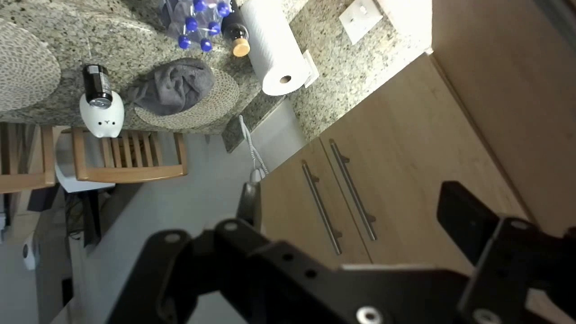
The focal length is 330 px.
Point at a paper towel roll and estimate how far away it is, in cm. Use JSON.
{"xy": [279, 63], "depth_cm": 99.6}
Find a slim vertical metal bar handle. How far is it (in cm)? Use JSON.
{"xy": [312, 179], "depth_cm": 72.7}
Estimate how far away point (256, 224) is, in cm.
13.2
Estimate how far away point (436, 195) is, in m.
0.544
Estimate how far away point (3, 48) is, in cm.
80.9
